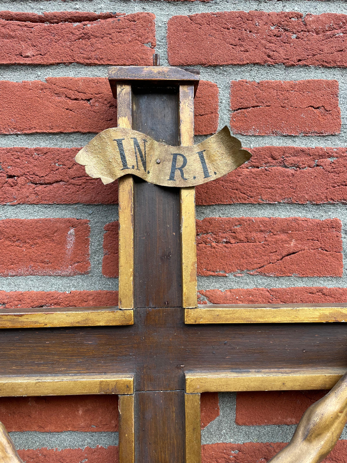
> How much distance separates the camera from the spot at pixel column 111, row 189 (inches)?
17.2 inches
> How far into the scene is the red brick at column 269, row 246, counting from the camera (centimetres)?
43.9 centimetres
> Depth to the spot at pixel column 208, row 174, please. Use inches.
14.8 inches
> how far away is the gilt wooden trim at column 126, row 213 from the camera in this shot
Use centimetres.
36.7 centimetres
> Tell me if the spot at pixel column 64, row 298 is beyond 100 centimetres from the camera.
no
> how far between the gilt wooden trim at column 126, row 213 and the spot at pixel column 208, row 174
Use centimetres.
7.3 centimetres
